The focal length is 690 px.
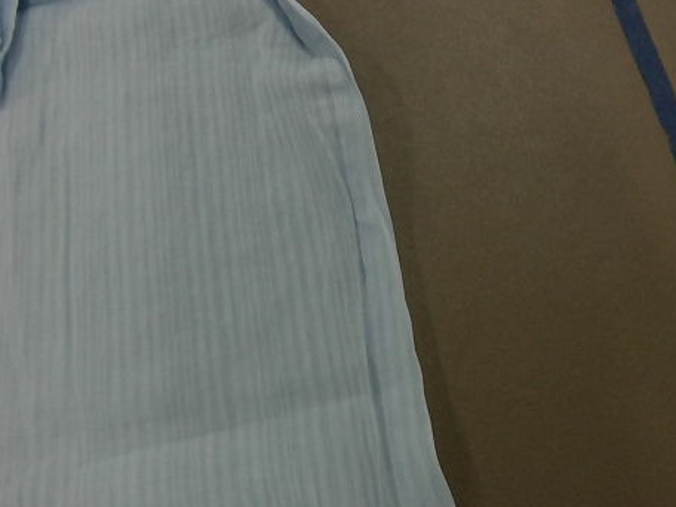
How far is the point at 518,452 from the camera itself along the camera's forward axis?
224mm

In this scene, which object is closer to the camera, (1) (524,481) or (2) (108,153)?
(1) (524,481)

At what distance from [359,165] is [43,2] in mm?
185

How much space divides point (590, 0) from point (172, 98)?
183mm

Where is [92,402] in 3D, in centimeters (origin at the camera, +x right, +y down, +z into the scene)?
(-9.0, 5.5, 26.0)

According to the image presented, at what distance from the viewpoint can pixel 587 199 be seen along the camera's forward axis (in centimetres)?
25.1

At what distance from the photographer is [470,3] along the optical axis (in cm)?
29.4

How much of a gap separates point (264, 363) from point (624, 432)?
0.127 metres

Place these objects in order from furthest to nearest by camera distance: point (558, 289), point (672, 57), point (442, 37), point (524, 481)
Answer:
point (442, 37)
point (672, 57)
point (558, 289)
point (524, 481)

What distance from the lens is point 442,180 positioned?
266mm

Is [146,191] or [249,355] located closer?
[249,355]

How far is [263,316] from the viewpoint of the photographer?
25.9cm

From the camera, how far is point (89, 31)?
326 mm

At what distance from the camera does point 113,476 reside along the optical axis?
0.247 metres

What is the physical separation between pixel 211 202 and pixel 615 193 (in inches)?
6.20

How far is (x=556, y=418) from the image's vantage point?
0.739ft

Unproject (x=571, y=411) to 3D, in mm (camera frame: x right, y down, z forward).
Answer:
(78, 53, 225)

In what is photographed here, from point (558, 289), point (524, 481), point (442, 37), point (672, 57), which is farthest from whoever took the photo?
point (442, 37)

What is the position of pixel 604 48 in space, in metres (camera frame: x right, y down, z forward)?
(0.108, -0.084, 0.273)

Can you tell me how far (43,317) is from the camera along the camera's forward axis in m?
0.276

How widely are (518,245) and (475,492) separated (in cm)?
8.9

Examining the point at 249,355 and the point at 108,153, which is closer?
the point at 249,355

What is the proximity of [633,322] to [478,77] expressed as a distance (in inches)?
4.59
